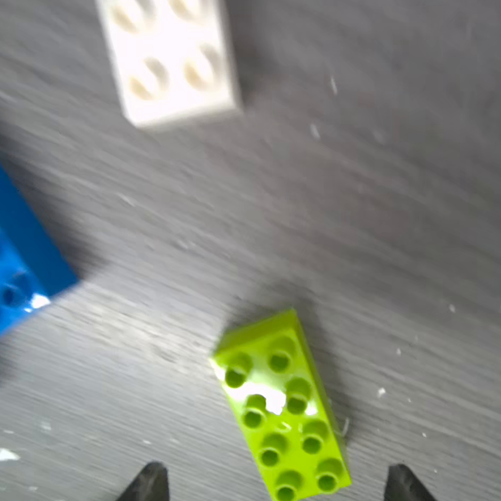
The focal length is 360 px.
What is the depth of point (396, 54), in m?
0.11
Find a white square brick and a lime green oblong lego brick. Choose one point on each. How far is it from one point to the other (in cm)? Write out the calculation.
White square brick: at (162, 11), depth ≈ 9.7 cm
Lime green oblong lego brick: at (265, 369), depth ≈ 12.2 cm
Difference in the image plane ≈ 9.9 cm
Depth difference = 12.2 − 9.7 = 2.5 cm
Total distance = √(difference in the image plane² + depth difference²) = √(9.9² + 2.5²) = 10.2 cm
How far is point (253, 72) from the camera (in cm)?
11.7
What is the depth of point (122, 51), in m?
0.10
